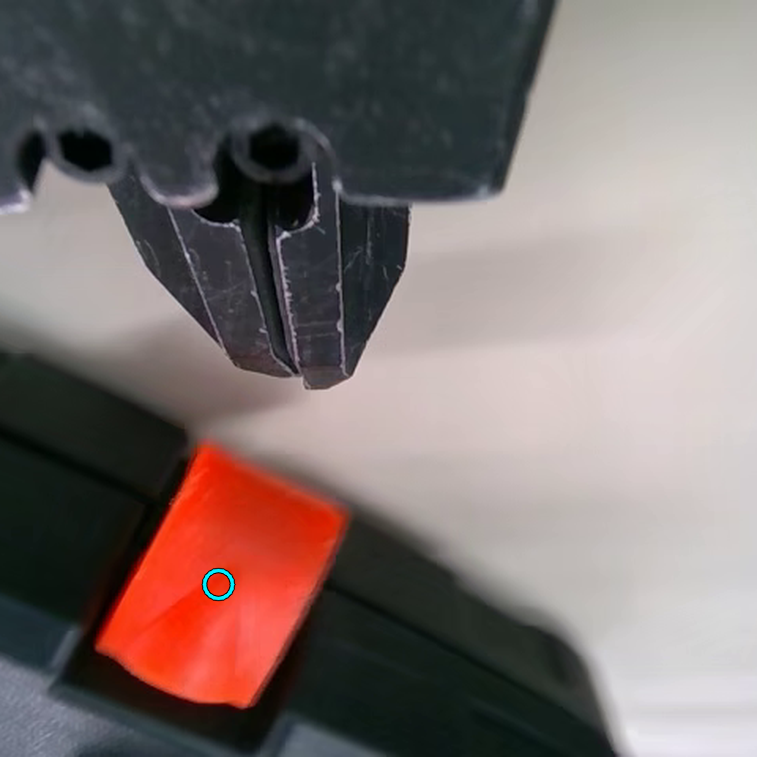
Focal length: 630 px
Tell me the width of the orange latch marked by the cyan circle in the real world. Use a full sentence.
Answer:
In reality, the orange latch marked by the cyan circle is 1.0 inches wide.
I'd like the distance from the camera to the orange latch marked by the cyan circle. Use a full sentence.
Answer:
The orange latch marked by the cyan circle sits 3.7 inches from the camera.
